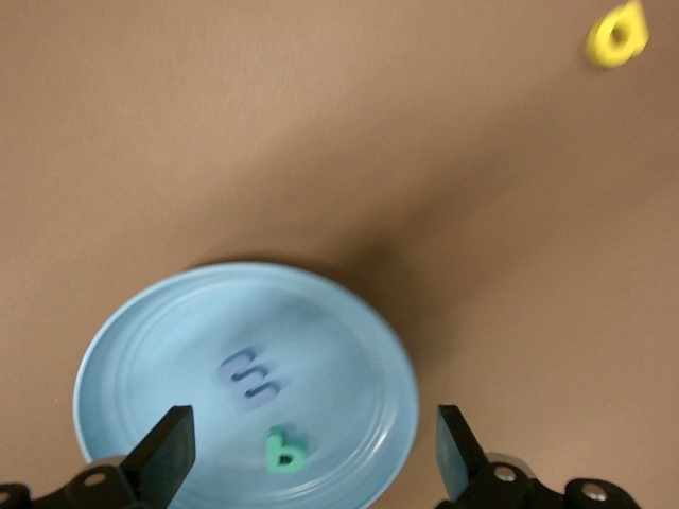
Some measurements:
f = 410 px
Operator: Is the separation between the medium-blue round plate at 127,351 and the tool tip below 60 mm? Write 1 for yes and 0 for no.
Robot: 0
